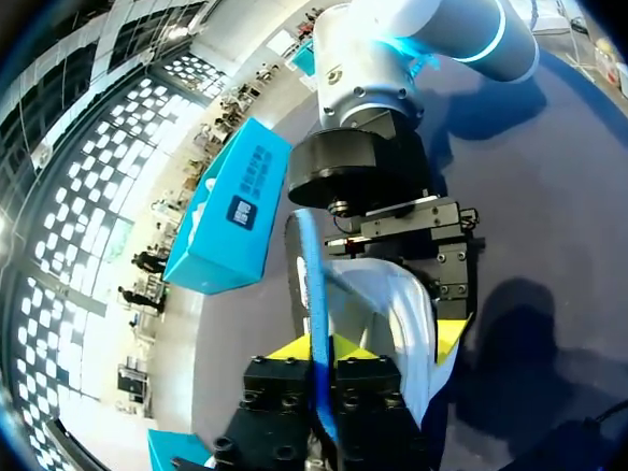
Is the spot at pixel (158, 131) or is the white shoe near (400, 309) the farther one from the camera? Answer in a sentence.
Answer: Of the spot at pixel (158, 131) and the white shoe near (400, 309), the more remote from the camera is the spot at pixel (158, 131).
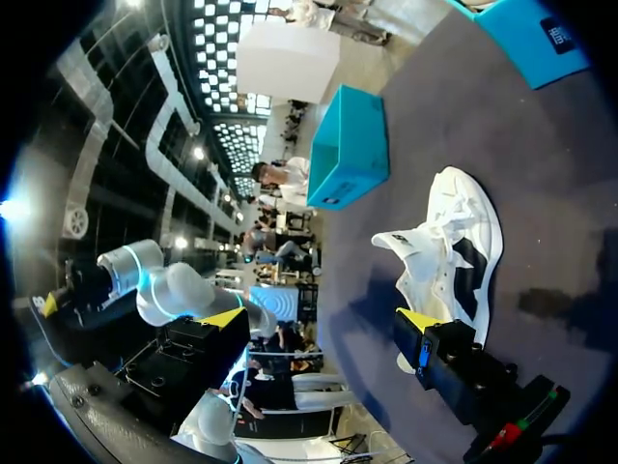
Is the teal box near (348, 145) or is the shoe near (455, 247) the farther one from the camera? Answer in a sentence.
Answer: Of the teal box near (348, 145) and the shoe near (455, 247), the more remote from the camera is the teal box.
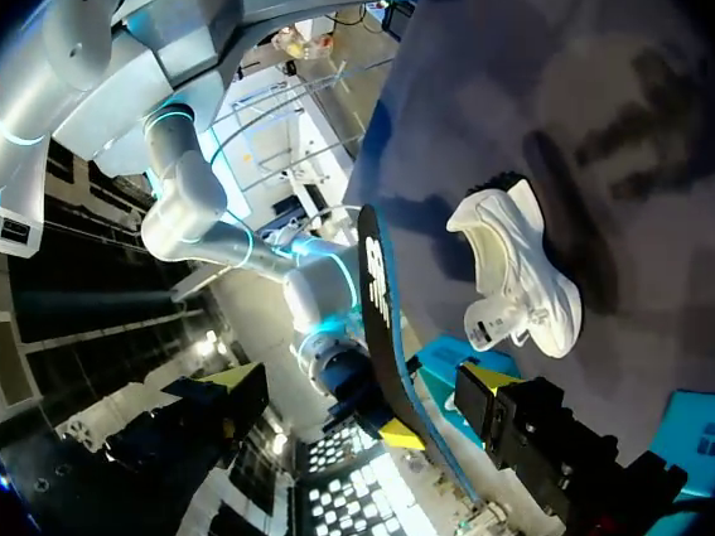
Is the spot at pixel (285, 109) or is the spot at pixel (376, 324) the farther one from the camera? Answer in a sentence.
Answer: Of the spot at pixel (285, 109) and the spot at pixel (376, 324), the more remote from the camera is the spot at pixel (285, 109).
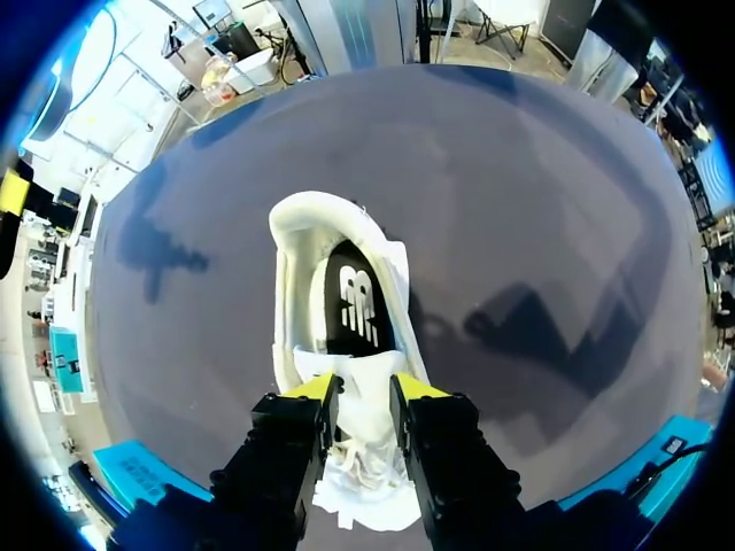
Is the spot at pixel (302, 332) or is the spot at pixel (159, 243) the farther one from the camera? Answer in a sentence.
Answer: Of the spot at pixel (302, 332) and the spot at pixel (159, 243), the more remote from the camera is the spot at pixel (159, 243).
